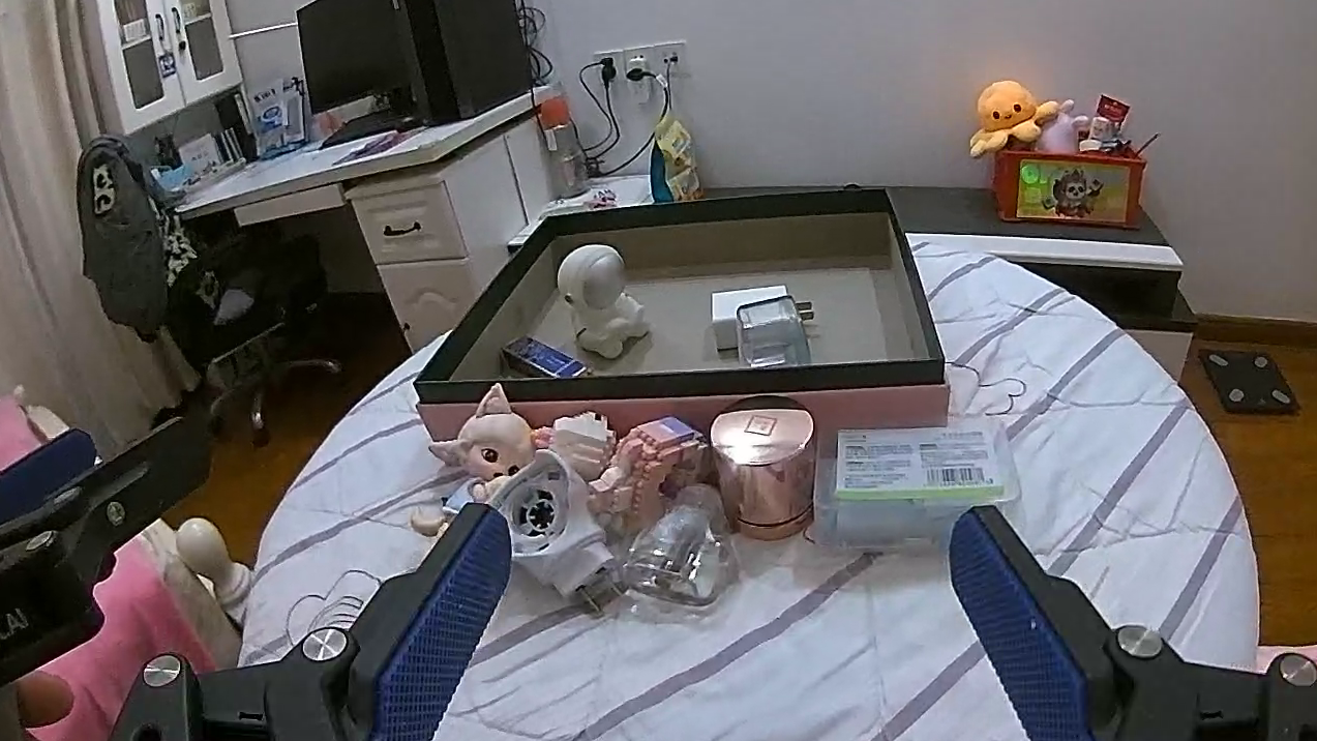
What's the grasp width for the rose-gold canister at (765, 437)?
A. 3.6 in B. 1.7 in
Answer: B. 1.7 in
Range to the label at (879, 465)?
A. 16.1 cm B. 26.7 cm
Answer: B. 26.7 cm
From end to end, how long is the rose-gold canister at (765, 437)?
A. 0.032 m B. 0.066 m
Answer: B. 0.066 m
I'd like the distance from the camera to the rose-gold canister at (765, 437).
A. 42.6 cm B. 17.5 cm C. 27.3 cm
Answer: C. 27.3 cm
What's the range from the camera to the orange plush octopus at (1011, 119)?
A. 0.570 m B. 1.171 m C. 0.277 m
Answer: B. 1.171 m
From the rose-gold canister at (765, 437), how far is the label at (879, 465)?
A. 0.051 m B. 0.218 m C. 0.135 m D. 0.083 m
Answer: A. 0.051 m
